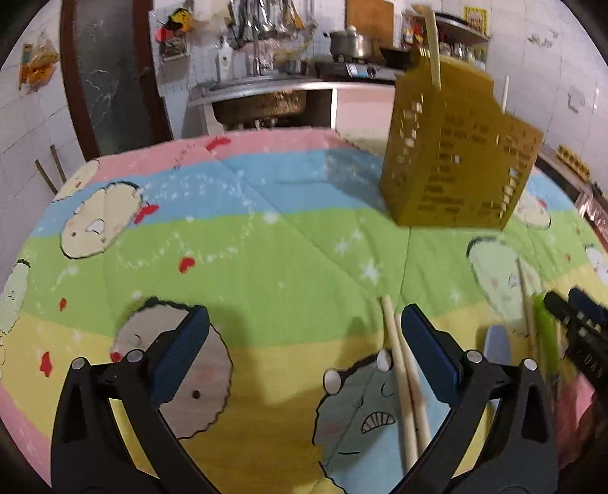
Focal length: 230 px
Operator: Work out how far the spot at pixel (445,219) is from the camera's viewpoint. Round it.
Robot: roughly 0.20 meters
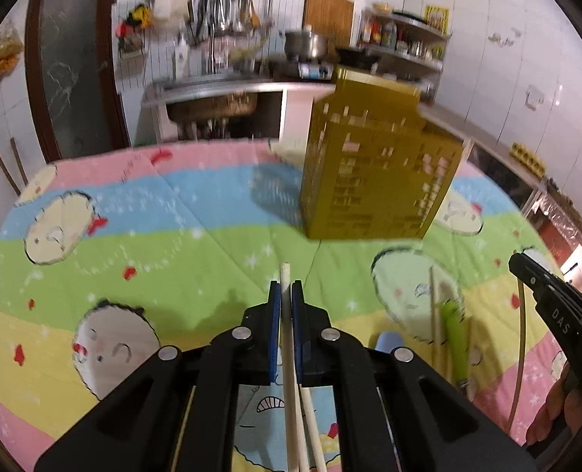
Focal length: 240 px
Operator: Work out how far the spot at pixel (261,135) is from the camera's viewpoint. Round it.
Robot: roughly 1.24 meters
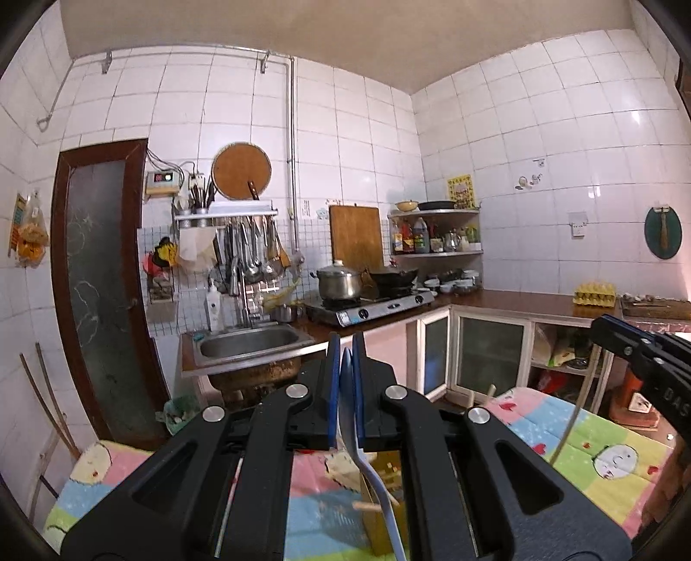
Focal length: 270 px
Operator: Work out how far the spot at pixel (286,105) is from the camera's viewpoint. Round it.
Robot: roughly 1.56 meters
